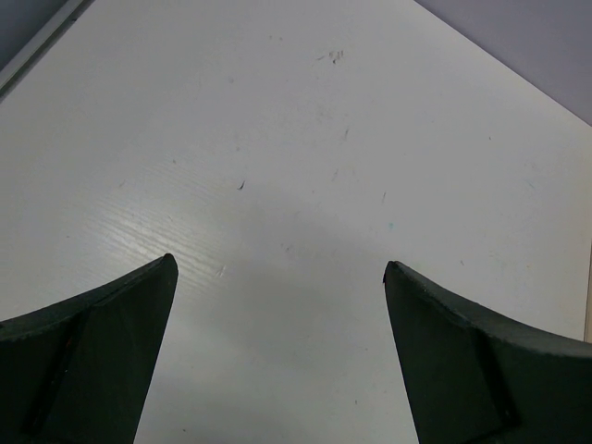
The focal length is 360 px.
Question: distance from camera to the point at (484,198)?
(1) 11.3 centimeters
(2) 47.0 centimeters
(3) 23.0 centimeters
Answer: 2

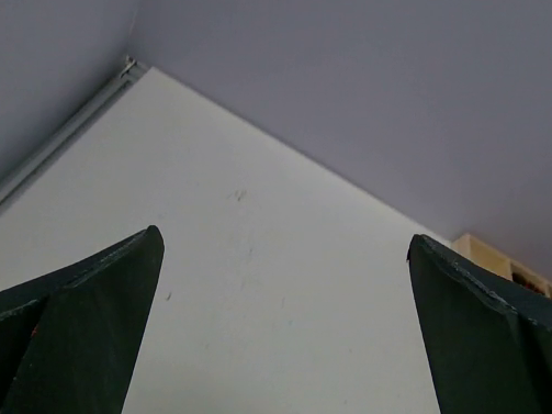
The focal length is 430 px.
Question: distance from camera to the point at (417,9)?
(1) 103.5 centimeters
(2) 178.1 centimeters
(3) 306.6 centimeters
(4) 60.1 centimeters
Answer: 4

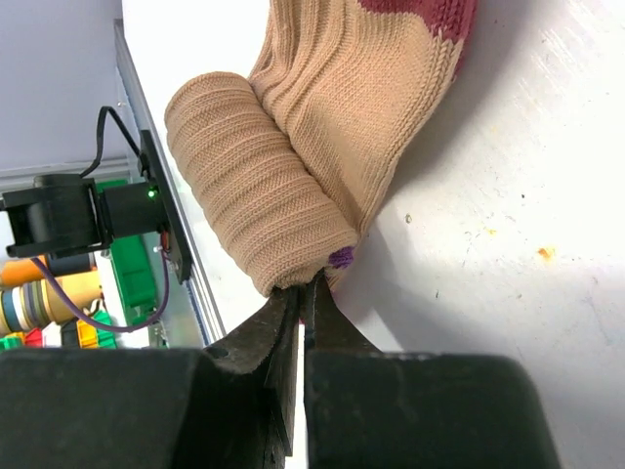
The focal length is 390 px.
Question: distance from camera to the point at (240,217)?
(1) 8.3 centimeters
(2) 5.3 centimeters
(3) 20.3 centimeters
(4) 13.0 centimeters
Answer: 4

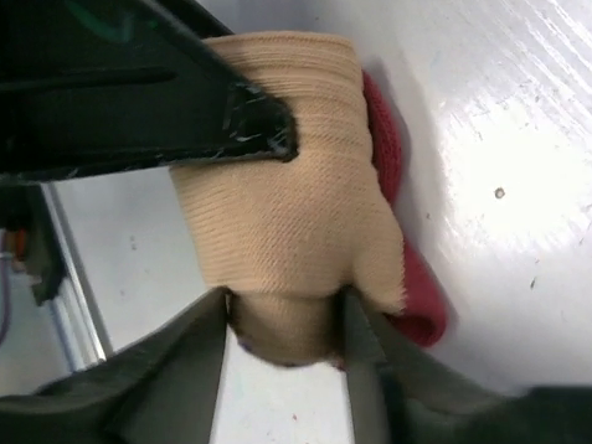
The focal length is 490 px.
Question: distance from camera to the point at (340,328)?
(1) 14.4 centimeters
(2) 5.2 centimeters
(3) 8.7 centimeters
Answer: 1

